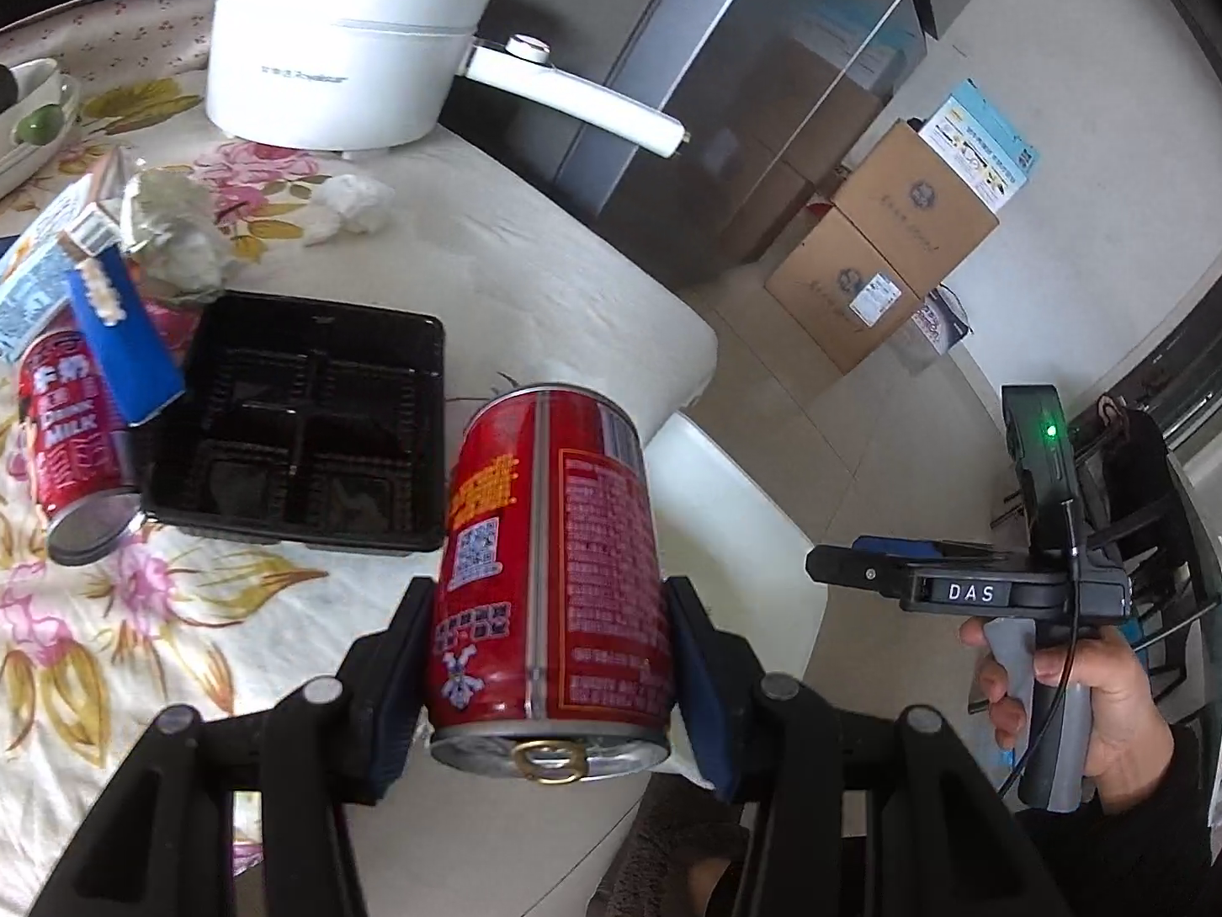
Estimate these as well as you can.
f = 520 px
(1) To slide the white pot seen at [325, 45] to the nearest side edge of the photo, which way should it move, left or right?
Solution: Left.
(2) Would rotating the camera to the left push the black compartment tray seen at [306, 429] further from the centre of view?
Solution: No.
